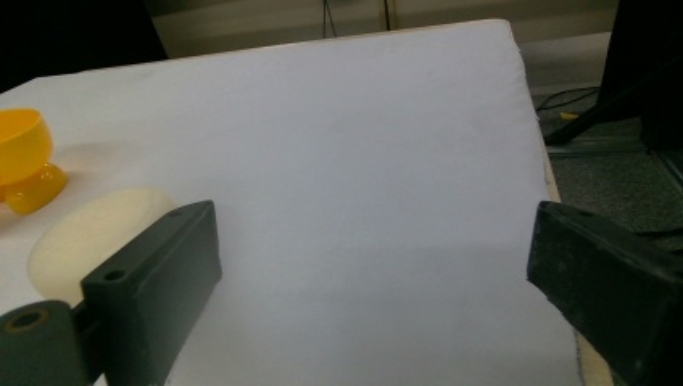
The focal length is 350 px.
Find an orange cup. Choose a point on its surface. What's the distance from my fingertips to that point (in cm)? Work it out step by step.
Where the fingertips would meet: pixel (368, 213), depth ≈ 11.2 cm
Orange cup: pixel (31, 179), depth ≈ 25.5 cm
Forward = object depth − fingertip depth = 25.5 − 11.2 = 14.3 cm
Right of the fingertips ≈ -23.6 cm
Down from the fingertips ≈ -1.6 cm
Distance = √(forward² + right² + down²) = √(14.3² + (-23.6)² + (-1.6)²) = 27.6 cm
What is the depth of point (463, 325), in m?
0.131
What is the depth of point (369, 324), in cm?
13.9
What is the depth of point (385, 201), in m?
0.190
